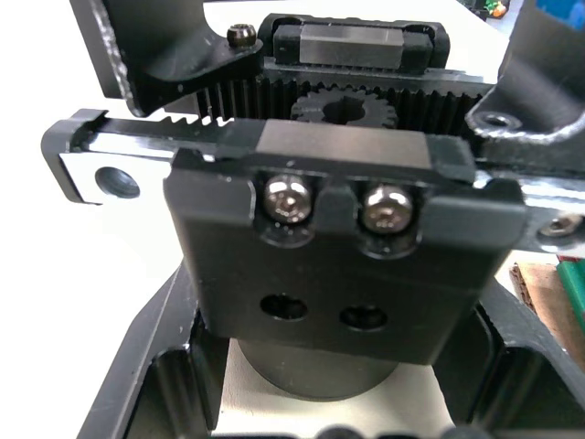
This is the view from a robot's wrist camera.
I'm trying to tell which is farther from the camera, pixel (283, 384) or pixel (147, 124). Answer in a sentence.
That would be pixel (283, 384).
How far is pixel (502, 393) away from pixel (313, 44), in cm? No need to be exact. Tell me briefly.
About 8 cm, straight-line.
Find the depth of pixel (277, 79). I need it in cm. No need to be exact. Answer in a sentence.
It's 7 cm away.
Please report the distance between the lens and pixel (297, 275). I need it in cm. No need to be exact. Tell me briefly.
About 5 cm from the camera.
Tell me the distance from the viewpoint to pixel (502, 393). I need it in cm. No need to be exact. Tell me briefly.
Depth: 6 cm.
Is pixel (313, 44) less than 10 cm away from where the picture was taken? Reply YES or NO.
YES
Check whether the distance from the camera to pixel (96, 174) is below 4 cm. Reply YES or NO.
NO
